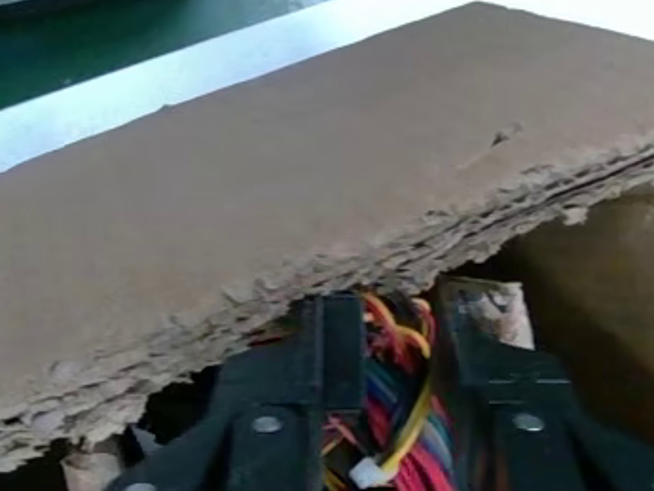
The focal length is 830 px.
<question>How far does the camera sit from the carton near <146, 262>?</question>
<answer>roughly 16.7 cm</answer>
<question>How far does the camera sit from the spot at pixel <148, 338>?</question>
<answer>roughly 14.8 cm</answer>
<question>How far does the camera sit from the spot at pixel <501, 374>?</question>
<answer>roughly 12.1 cm</answer>
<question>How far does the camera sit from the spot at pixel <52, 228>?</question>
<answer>roughly 19.2 cm</answer>
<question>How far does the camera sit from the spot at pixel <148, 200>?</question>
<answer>roughly 19.2 cm</answer>
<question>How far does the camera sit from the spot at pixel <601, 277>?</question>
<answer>roughly 25.3 cm</answer>
